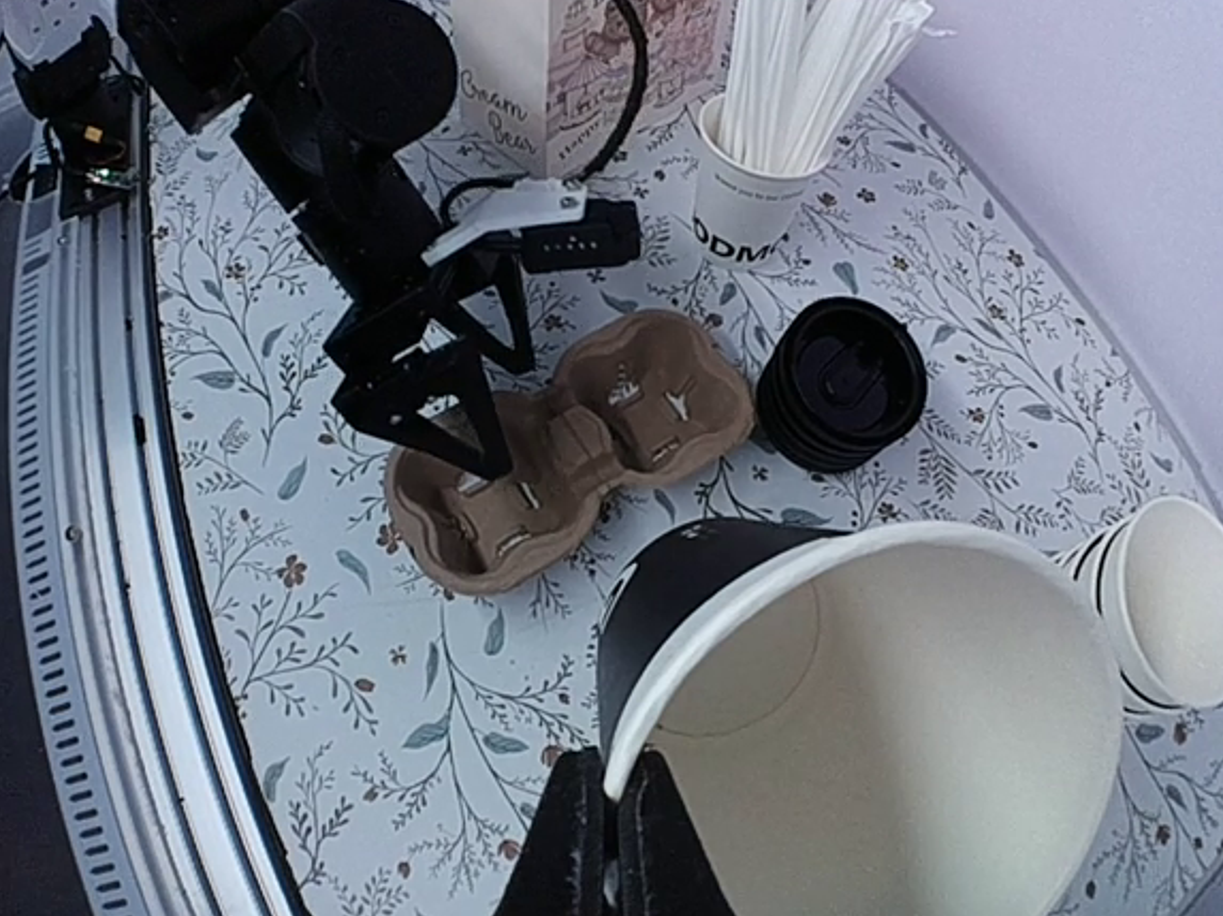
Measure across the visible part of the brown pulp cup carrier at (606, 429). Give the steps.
Physical size ≈ 20.8 cm
Opposite edges: (408, 545), (725, 360)
Size in the image = sqrt((725 - 408)^2 + (545 - 360)^2) = 367 px
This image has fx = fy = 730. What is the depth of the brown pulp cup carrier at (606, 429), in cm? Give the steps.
Depth = focal length * physical size / size in the image = 730 * 20.8 / 367 = 41.4 cm
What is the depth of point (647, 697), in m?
0.084
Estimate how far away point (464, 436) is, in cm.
34.3
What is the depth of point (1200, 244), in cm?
42.8
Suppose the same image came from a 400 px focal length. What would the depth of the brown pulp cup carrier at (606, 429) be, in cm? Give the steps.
Depth = focal length * physical size / size in the image = 400 * 20.8 / 367 = 22.7 cm
